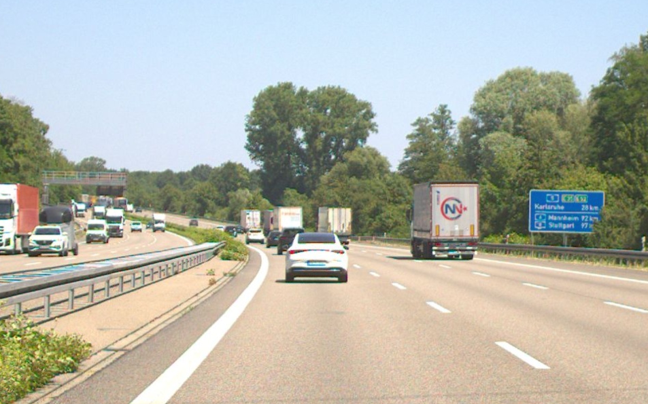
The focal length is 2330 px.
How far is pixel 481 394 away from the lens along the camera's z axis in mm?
21104

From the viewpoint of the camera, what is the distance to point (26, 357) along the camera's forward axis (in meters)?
20.5

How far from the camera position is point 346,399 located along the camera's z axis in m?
20.5

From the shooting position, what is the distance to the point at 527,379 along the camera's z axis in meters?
23.3

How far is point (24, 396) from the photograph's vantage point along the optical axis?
19.4 meters

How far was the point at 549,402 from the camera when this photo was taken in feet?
65.9
